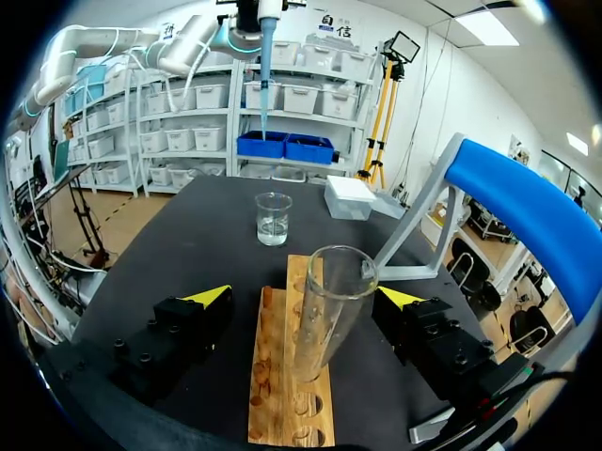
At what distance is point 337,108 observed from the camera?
4.716 feet

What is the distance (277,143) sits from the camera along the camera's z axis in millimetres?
1564

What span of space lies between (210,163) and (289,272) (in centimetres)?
208.4

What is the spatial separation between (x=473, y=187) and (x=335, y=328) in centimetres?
22.7

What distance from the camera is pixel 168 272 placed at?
0.266m

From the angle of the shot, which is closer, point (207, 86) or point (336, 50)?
point (336, 50)

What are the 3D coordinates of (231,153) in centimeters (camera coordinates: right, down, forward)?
(-67.1, -60.7, 166.3)

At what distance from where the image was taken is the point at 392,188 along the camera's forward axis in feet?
8.103

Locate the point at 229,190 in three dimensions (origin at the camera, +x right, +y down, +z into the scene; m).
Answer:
(-0.222, -0.087, 0.547)

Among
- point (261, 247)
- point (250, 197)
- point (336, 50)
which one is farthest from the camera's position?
point (336, 50)

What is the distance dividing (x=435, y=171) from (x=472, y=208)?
312.8 cm

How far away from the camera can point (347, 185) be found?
1.664 feet

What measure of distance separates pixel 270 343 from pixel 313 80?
83.45 inches

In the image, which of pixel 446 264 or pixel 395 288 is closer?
pixel 395 288

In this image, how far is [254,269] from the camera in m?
0.315

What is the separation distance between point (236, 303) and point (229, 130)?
1.684m

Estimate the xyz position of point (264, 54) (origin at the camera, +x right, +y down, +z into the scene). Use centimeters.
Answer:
(-4.3, -17.6, 15.4)

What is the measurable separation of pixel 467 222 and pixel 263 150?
3148mm

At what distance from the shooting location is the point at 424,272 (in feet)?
1.084

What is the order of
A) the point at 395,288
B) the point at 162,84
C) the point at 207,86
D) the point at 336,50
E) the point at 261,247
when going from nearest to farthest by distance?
the point at 395,288 → the point at 261,247 → the point at 336,50 → the point at 207,86 → the point at 162,84

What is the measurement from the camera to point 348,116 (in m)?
1.488

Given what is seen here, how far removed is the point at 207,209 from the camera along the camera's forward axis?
1.447 feet

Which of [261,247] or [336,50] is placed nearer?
[261,247]
